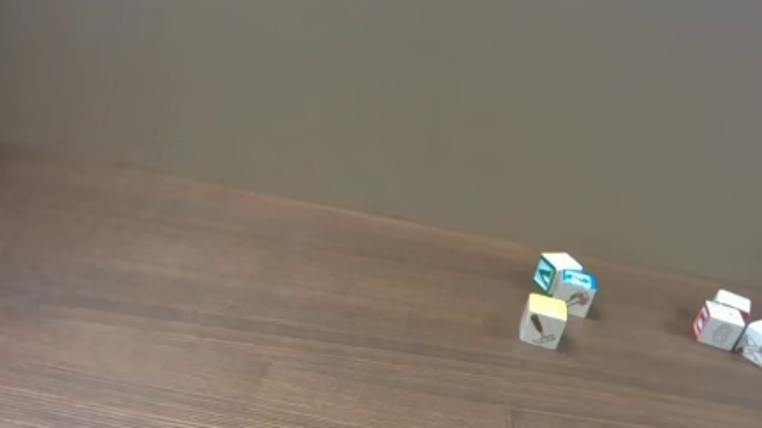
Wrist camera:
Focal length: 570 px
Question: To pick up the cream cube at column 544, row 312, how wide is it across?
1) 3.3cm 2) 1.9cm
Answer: 1

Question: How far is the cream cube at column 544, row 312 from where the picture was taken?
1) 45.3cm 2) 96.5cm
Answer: 1

